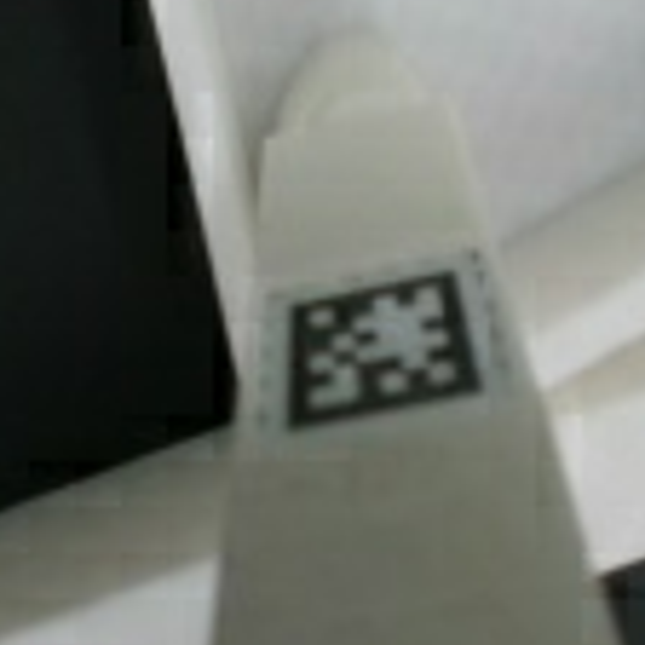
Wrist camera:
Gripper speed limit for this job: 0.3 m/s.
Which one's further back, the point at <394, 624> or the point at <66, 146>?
the point at <66, 146>

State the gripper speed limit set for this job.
The gripper speed limit is 0.3 m/s.

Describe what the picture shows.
A blurry close-up shows a pale, tapered piece with a black-and-white square-patterned tag on it, with white surfaces around it and a dark area on the left.

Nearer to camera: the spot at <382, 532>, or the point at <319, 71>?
the spot at <382, 532>

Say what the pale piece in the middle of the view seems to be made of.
Smooth, off-white plastic

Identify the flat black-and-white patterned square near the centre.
It is a printed fiducial marker, similar to an AprilTag.

